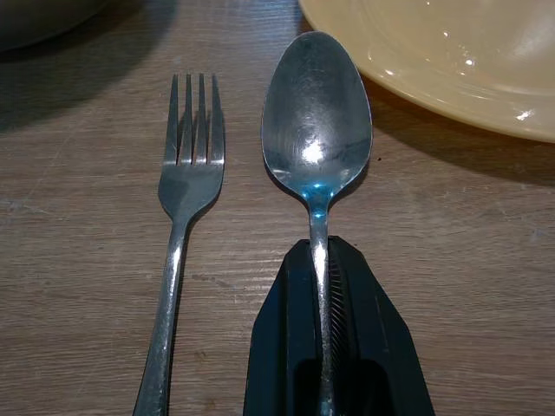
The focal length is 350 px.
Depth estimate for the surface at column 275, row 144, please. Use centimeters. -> About 12.8 cm.
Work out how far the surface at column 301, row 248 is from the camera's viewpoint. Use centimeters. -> About 9.8 cm.
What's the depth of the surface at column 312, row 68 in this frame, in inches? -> About 4.9 in.
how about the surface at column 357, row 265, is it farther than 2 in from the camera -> Yes.
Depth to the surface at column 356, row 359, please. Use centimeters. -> About 6.6 cm.
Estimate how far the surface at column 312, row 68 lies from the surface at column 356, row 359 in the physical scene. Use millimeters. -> About 96 mm.
